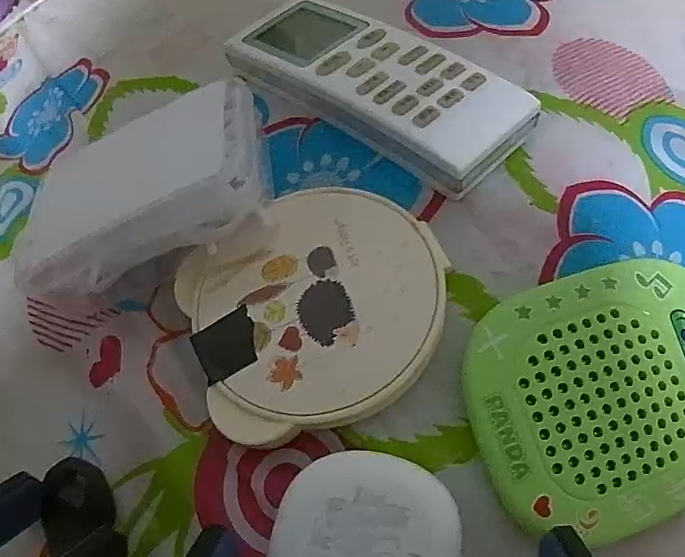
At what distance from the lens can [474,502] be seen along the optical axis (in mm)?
116

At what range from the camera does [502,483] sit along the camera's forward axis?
11.1 centimetres

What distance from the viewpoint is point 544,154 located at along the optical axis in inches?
6.37

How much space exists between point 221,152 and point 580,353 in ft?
0.359

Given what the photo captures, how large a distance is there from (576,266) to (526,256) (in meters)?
0.016

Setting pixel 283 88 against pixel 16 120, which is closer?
pixel 283 88

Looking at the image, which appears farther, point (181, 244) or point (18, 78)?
point (18, 78)

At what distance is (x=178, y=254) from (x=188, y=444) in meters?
0.064

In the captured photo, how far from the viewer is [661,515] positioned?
0.099m

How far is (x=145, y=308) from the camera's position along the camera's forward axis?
158 mm

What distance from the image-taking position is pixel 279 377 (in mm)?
131

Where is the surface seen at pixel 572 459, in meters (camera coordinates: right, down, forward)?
(0.058, 0.044, 0.111)

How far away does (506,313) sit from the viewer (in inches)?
5.11

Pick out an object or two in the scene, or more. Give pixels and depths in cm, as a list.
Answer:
- panda speaker (613, 401): 11.4 cm
- compact (311, 327): 13.6 cm

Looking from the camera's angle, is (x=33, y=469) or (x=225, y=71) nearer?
(x=33, y=469)

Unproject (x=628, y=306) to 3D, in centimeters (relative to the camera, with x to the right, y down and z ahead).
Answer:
(8.0, 0.4, 12.5)

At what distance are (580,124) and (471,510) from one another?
0.463 feet

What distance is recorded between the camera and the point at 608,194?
0.151 meters
